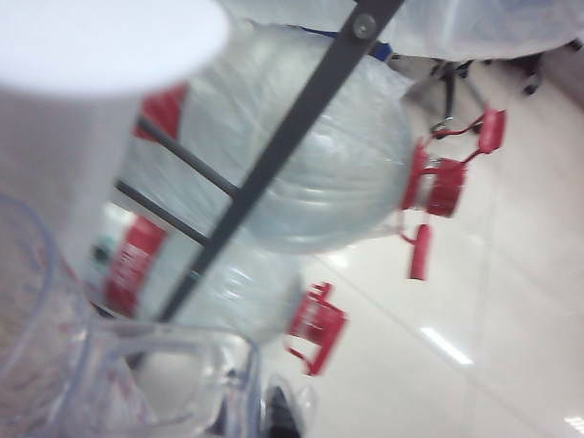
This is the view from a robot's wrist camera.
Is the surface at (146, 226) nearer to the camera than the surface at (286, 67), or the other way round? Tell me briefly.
I'd say the surface at (286, 67).

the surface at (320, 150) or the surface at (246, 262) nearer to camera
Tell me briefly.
Should be the surface at (320, 150).

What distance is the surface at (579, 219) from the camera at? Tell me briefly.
Roughly 206.0 cm from the viewpoint.

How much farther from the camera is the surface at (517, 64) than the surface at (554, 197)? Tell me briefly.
80.1 cm more distance.

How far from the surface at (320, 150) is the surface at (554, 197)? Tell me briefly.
Close to 204.8 cm.

